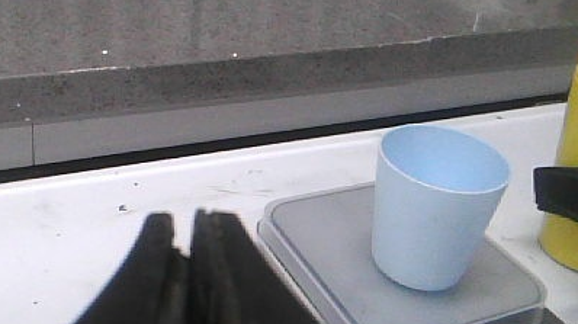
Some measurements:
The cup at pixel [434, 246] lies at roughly 42 centimetres from the camera.
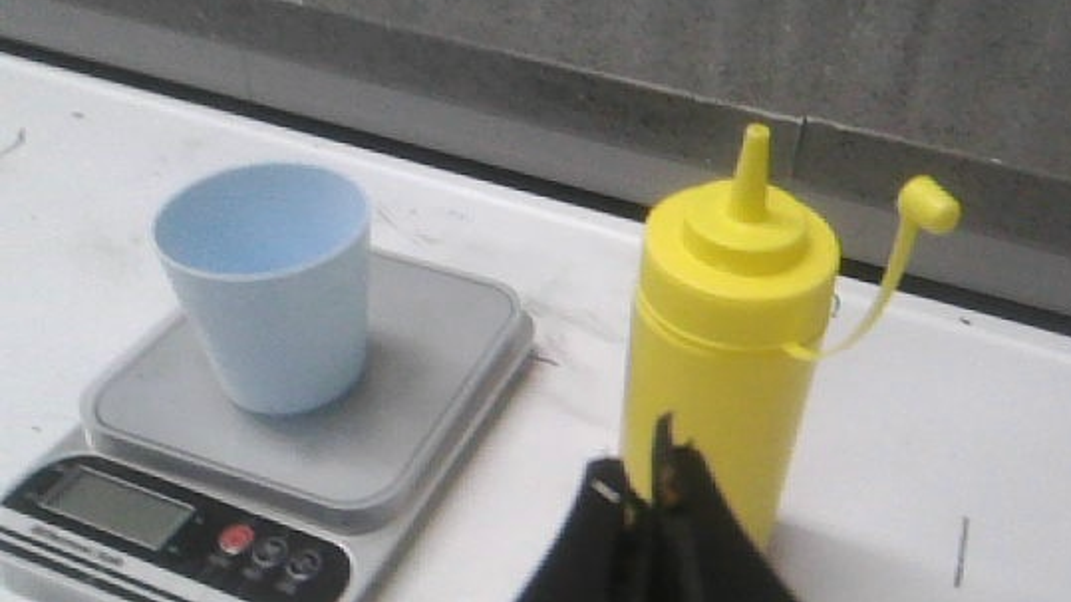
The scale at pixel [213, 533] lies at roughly 37 centimetres from the camera.
